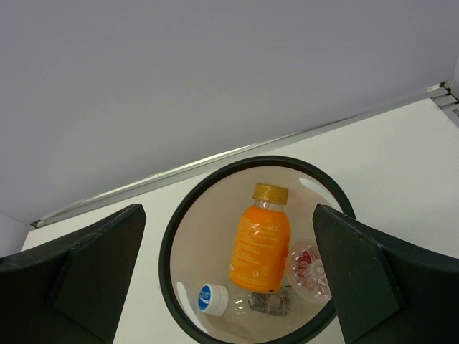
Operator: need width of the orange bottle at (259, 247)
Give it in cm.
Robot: 6.1 centimetres.
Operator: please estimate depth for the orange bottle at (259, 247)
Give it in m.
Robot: 0.304 metres.
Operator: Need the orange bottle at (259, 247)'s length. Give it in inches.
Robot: 4.6 inches.
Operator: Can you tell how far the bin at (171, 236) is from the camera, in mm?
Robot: 308 millimetres.
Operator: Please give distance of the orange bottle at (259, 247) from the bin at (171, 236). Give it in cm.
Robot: 9.6 centimetres.
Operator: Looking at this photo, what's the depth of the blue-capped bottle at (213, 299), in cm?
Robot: 29.5 centimetres.
